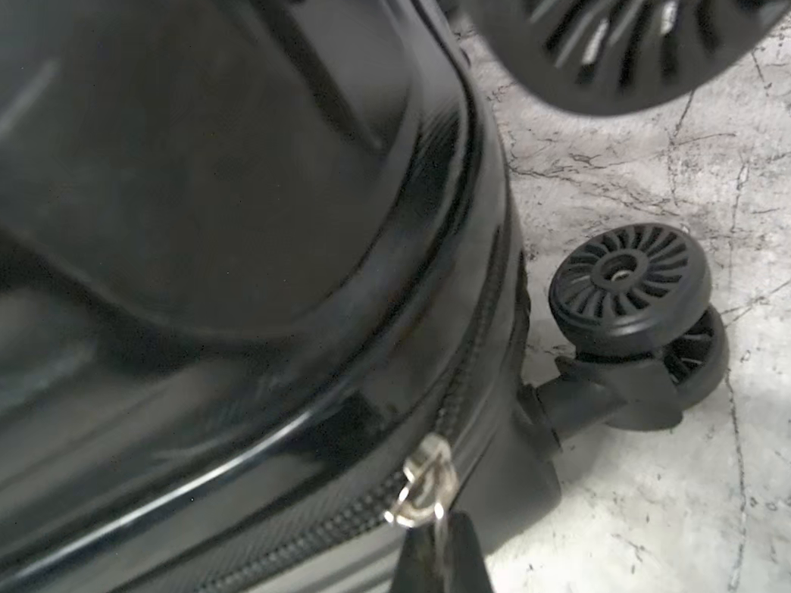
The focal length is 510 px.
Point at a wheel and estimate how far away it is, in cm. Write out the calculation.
Pixel: (629, 292)
Endpoints: (554, 317), (707, 266)
Apparent size = √((707 − 554)² + (317 − 266)²) = 161 px
Real size ≈ 4.7 cm
Distance = focal length × real size / apparent size = 510 × 4.7 / 161 = 14.9 cm
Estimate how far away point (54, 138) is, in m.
0.05
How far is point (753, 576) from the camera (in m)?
0.15
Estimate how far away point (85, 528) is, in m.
0.08
